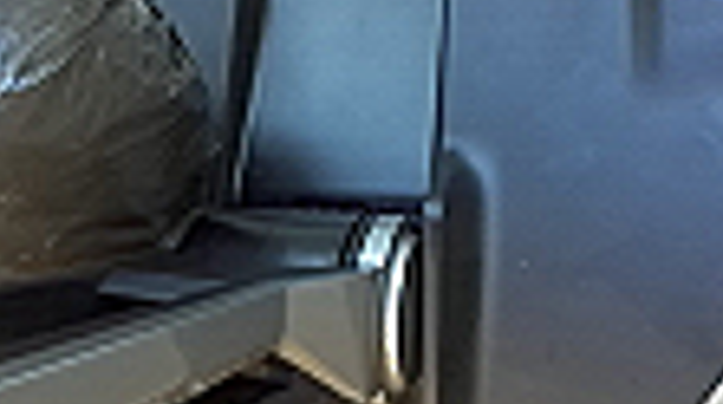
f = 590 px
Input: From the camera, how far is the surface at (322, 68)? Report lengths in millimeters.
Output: The depth is 548 millimeters.
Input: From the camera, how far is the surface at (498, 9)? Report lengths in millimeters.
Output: The depth is 443 millimeters.
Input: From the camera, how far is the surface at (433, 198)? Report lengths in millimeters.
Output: The depth is 408 millimeters.
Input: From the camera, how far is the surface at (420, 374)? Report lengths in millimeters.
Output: The depth is 395 millimeters.
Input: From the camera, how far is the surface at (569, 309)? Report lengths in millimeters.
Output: The depth is 401 millimeters.
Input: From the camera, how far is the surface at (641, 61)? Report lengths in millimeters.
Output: The depth is 399 millimeters.
